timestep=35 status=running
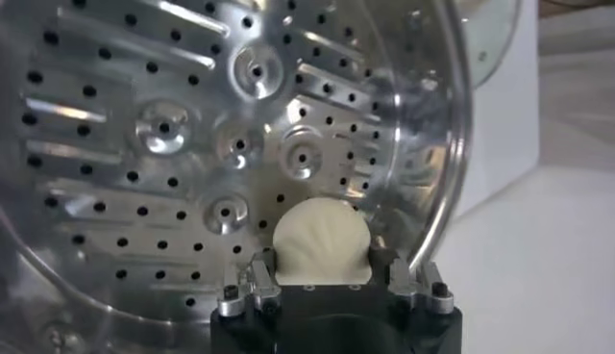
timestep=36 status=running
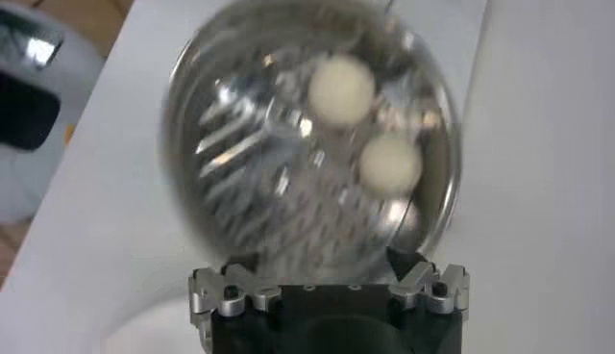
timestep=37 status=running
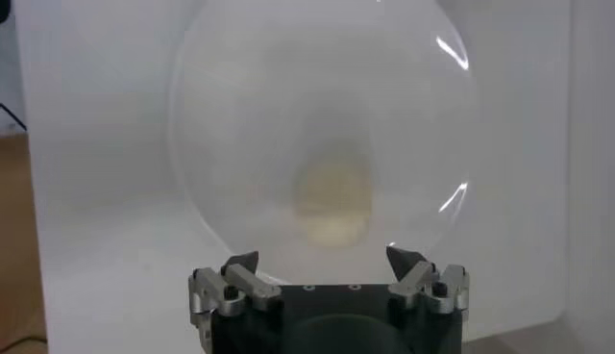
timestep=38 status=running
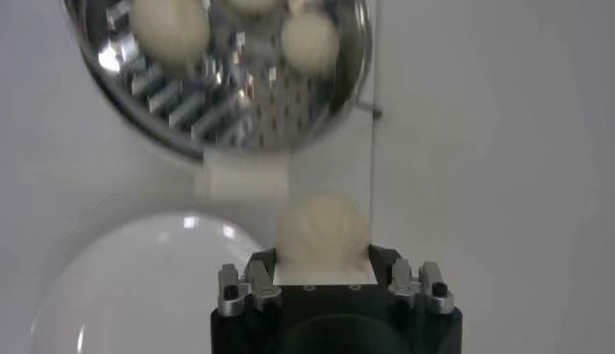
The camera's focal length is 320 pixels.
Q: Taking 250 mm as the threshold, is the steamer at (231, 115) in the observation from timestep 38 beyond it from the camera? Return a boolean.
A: true
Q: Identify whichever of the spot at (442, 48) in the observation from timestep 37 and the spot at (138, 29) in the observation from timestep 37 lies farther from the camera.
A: spot at (442, 48) in the observation from timestep 37
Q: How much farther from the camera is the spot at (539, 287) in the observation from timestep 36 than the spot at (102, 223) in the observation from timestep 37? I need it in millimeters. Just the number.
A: 259
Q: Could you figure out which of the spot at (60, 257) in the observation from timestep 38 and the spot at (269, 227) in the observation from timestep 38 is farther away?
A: spot at (269, 227) in the observation from timestep 38
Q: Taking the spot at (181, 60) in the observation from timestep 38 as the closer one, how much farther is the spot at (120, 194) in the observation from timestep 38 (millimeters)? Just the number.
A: 94
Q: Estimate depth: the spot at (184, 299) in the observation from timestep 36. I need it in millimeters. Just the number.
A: 442
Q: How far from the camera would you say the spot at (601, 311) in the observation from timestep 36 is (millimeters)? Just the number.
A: 551
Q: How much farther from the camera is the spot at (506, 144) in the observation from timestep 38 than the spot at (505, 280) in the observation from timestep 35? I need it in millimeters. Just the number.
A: 251
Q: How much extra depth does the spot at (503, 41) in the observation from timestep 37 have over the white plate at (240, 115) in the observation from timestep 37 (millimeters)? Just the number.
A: 85
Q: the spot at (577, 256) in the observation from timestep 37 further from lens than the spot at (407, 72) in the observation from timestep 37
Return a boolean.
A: true
